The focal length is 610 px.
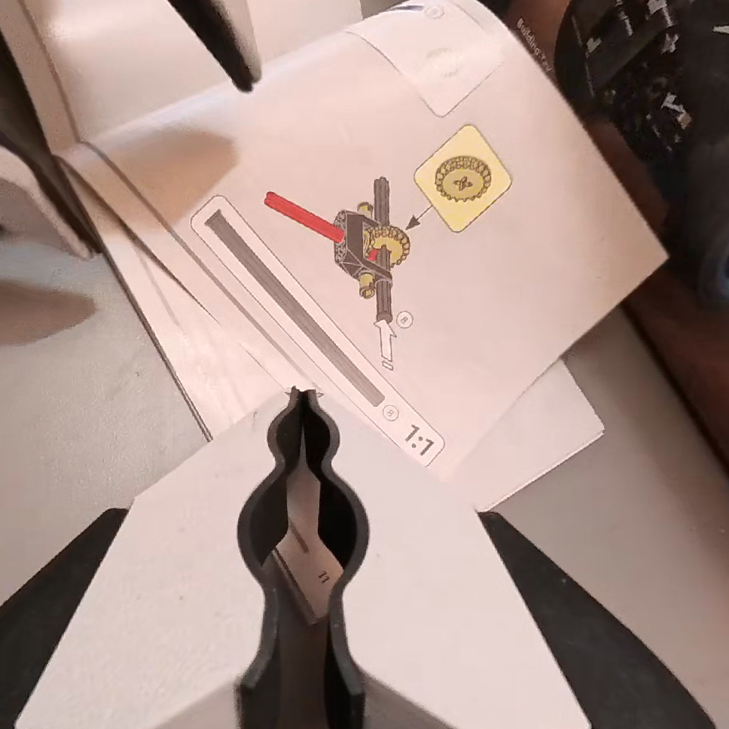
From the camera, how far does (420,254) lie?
0.582 ft

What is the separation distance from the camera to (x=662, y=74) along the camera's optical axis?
6.88 inches

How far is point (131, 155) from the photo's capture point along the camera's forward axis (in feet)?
0.525

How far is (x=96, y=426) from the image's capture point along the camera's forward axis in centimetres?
13.5

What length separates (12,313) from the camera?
0.140m

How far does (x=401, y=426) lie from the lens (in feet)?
0.530

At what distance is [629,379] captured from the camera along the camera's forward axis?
0.196 m

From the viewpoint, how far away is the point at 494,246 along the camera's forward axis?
7.23 inches

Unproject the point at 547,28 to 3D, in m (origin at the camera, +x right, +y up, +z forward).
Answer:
(0.051, 0.093, 0.198)

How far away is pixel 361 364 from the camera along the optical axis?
6.46 inches
